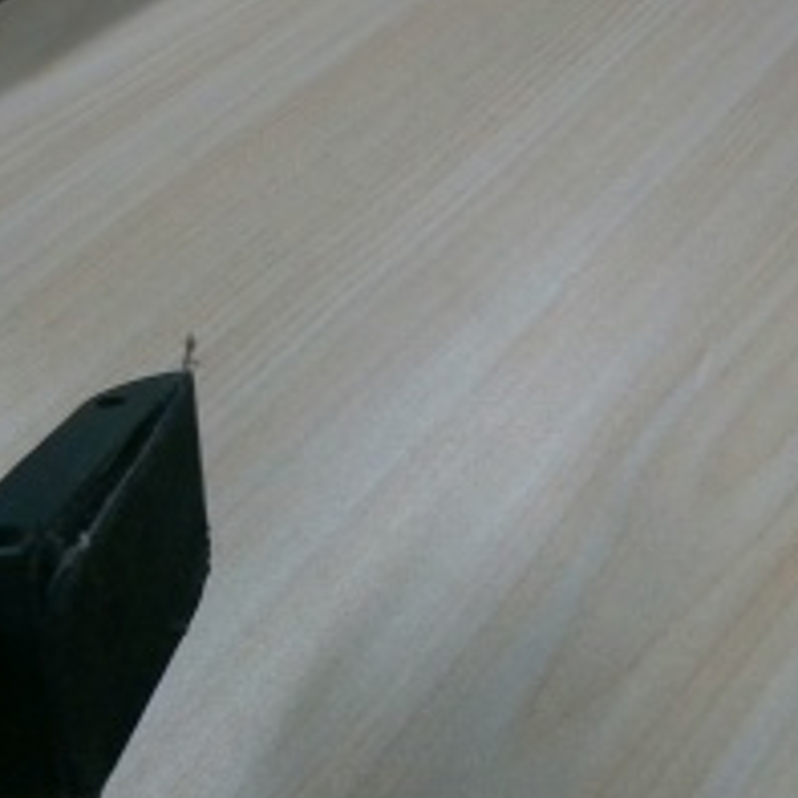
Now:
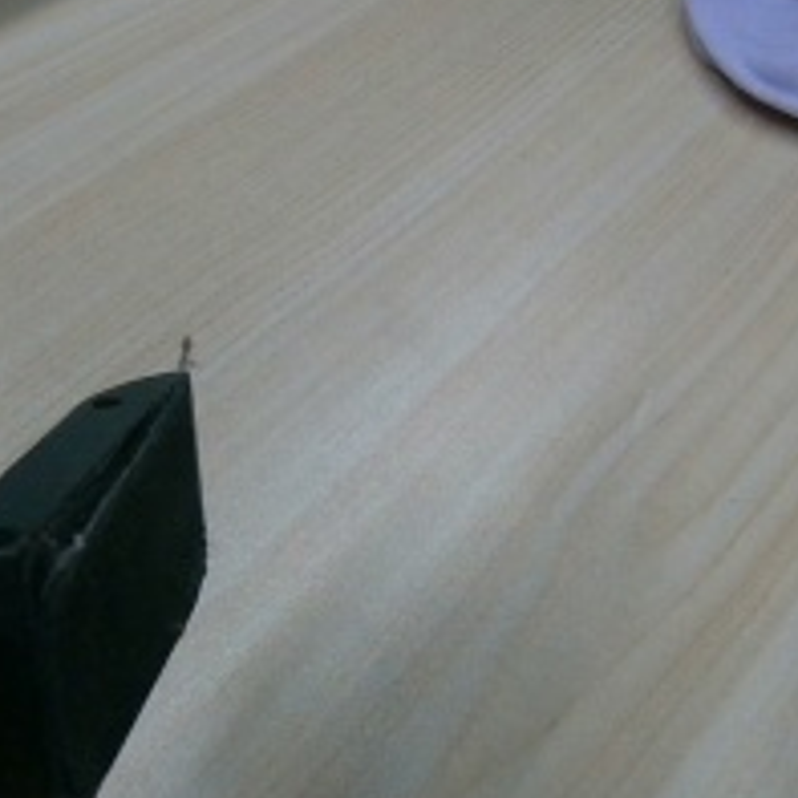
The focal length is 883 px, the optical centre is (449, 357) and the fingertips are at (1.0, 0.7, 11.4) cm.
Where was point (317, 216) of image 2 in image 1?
[381, 200]
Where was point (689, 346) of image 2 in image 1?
[750, 299]
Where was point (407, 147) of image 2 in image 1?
[462, 129]
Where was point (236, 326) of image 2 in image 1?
[311, 307]
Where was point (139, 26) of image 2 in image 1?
[202, 37]
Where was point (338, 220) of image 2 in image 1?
[400, 203]
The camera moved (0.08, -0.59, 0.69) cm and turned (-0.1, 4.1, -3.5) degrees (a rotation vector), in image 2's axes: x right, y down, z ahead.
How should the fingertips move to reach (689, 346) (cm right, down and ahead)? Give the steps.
Same point in image 1: (750, 299)
Lens distortion: small
With the camera's turn undone = (750, 299) rotated by (0.1, -4.1, 3.5) degrees = (684, 315)
Parallax in y = 315 - 346 = -31 px
Pixels from centre = 315 - 357 = -42 px
Depth = (focal length * move down - pixels from centre * move ahead) / parallax = (883 * (-0.59) - (-42) * 0.69) / (-31) = (-520.97 - (-28.98)) / (-31) = -491.99 / (-31) = 15.9 cm
Right of the camera = (x - centre x) * depth / focal length = (689 - 449) * 15.9 / 883 = 4.3 cm
Down from the camera = (y - centre y) * depth / focal length = (346 - 357) * 15.9 / 883 = -0.2 cm
Offset = (right, down, depth) - fingertips = (4.3, -0.2, 15.9) - (1.0, 0.7, 11.4) = (3.3, -0.9, 4.5) cm
Would the fingertips close on that exact spot? no
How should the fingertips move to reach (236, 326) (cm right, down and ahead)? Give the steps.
Same point in image 1: (311, 307)
Lens distortion: small
With the camera's turn undone = (311, 307) rotated by (0.1, -4.1, 3.5) degrees = (249, 294)
Parallax in y = 294 - 326 = -32 px
Pixels from centre = 294 - 357 = -63 px
Depth = (focal length * move down - pixels from centre * move ahead) / parallax = (883 * (-0.59) - (-63) * 0.69) / (-32) = (-520.97 - (-43.47)) / (-32) = -477.5 / (-32) = 14.9 cm
Right of the camera = (x - centre x) * depth / focal length = (236 - 449) * 14.9 / 883 = -3.6 cm
Down from the camera = (y - centre y) * depth / focal length = (326 - 357) * 14.9 / 883 = -0.5 cm
Offset = (right, down, depth) - fingertips = (-3.6, -0.5, 14.9) - (1.0, 0.7, 11.4) = (-4.6, -1.2, 3.5) cm
Would the fingertips close on that exact spot? no
